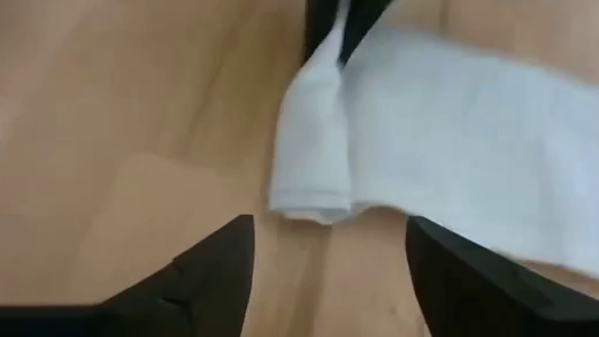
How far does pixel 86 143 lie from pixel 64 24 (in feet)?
0.205

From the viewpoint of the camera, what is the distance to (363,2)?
0.165 meters

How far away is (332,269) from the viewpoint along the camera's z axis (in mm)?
155

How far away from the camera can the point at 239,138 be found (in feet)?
0.549

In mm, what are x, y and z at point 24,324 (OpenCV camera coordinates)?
(-26, 15, 34)

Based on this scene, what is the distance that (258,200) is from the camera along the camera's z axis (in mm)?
159

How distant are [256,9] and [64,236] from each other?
0.140 metres

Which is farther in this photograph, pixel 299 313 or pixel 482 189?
pixel 482 189

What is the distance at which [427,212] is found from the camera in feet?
0.565

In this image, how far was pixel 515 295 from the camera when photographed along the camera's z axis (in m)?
0.063

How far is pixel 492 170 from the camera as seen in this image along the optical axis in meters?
0.189

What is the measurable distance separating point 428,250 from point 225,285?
0.048m

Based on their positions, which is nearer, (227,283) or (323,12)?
(227,283)

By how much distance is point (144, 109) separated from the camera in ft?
0.534

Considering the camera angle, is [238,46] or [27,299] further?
[238,46]

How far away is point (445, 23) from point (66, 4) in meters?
0.204

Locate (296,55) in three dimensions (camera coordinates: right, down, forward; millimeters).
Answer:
(-2, -58, 190)
